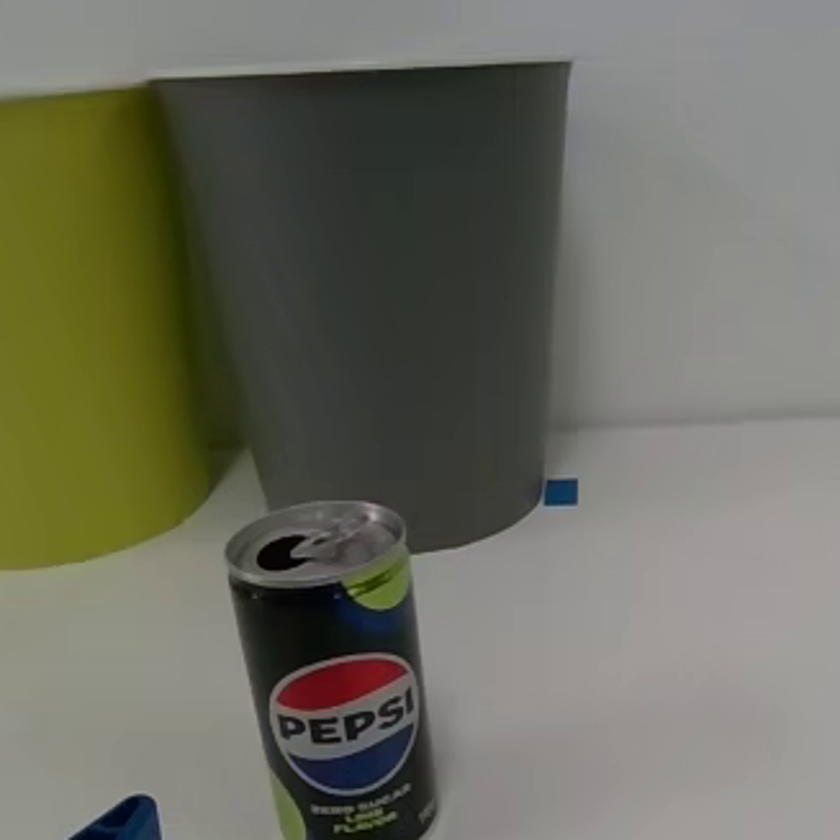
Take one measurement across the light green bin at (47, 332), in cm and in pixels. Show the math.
True size: about 23.0 cm
Opposite edges: (79, 93), (79, 561)
Apparent size = 561 - 93 = 468 px
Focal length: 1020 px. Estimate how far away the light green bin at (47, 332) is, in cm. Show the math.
Distance from the camera = focal length * true size / apparent size = 1020 * 23.0 / 468 = 50.1 cm
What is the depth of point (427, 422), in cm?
48.6
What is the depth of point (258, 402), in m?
0.50
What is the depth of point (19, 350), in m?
0.47
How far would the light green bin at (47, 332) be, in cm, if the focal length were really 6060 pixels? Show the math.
Distance from the camera = focal length * true size / apparent size = 6060 * 23.0 / 468 = 297.8 cm
